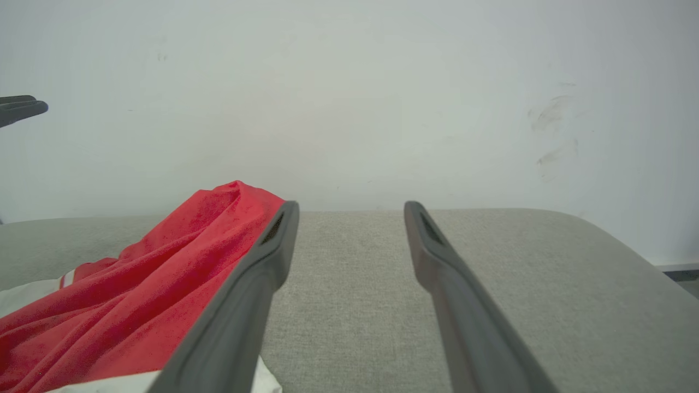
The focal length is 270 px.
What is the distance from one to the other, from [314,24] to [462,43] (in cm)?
26.1

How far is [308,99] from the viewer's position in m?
0.508

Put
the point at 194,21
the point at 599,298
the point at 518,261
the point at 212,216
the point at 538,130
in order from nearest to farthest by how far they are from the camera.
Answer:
the point at 599,298, the point at 518,261, the point at 212,216, the point at 194,21, the point at 538,130

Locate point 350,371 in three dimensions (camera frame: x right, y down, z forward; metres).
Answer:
(0.001, 0.129, 0.190)

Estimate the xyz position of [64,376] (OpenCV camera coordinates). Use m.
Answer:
(-0.203, 0.131, 0.174)

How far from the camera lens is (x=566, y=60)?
1.514ft

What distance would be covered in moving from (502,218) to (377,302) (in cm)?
25.1

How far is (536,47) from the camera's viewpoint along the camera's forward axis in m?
0.456

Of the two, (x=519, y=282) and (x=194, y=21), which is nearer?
(x=519, y=282)

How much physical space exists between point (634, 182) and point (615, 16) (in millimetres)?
342

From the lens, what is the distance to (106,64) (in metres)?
0.497

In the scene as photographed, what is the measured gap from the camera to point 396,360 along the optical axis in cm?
19.6

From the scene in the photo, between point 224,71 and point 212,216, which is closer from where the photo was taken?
point 212,216

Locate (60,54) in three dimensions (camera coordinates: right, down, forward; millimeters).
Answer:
(-572, -277, 492)

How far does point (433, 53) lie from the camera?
46.8cm

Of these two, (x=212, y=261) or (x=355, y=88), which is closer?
(x=212, y=261)

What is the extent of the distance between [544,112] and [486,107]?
113 millimetres

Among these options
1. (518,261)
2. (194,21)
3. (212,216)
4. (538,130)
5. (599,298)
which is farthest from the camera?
(538,130)

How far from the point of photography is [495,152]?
0.531 m

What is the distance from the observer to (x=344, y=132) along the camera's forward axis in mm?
530

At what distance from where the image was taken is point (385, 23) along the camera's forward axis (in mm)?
454

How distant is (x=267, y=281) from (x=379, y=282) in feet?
0.685

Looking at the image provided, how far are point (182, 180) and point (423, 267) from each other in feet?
2.104
